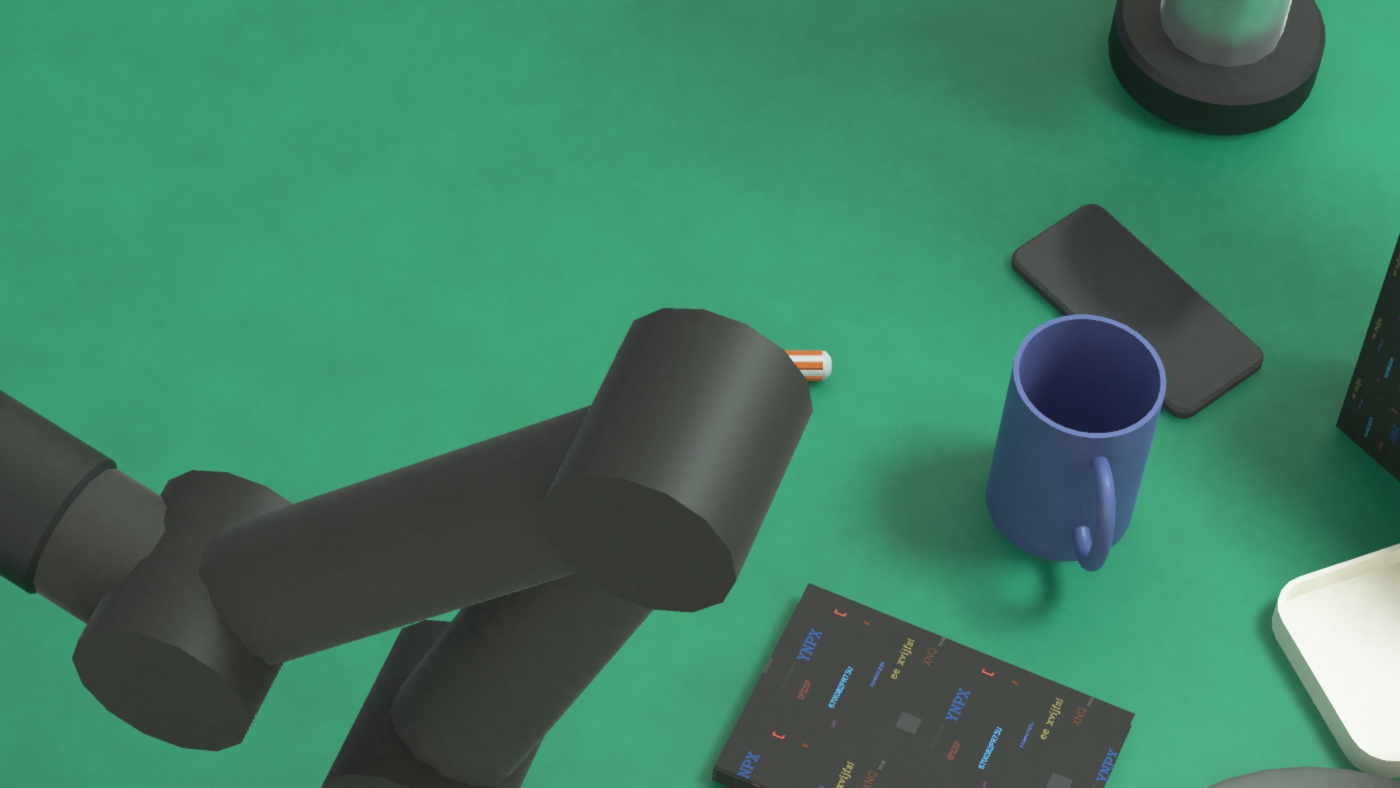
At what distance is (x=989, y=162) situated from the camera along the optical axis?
7.749 ft

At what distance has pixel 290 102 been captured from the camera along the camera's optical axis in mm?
2352

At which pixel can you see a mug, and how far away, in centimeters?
(1063, 468), 213.3 centimeters

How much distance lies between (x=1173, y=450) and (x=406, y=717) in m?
0.54

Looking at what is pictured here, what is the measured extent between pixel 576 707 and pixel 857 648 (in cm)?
15.0

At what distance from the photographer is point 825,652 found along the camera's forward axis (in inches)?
84.20

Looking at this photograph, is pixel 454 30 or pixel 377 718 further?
pixel 454 30

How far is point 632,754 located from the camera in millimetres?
2108

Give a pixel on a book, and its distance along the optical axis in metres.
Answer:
[909,713], 2.120 metres

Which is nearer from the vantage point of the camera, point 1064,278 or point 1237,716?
point 1237,716

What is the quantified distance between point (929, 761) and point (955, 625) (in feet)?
0.31

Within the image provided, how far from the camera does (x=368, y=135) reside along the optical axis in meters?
2.34

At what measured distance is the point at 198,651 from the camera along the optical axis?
1788 millimetres

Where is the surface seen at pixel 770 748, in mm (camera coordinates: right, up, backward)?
(36, -182, -2101)

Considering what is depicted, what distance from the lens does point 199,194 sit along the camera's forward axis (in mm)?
2307

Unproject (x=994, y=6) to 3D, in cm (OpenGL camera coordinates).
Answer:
(17.5, 23.0, -243.4)

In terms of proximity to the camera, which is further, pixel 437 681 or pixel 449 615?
pixel 449 615

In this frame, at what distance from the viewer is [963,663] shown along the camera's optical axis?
214.1 centimetres

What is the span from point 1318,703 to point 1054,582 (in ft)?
0.50
